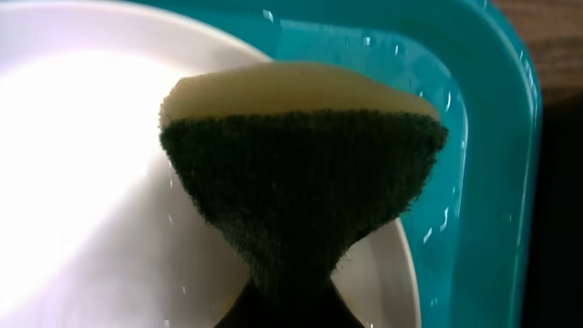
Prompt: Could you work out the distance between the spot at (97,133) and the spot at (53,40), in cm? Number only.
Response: 3.0

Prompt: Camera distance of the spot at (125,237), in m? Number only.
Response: 0.102

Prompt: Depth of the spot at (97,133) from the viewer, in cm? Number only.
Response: 9.8

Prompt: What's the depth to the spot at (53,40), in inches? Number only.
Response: 3.5

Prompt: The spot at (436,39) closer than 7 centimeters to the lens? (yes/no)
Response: No.

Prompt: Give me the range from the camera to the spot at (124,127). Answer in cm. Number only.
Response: 9.7

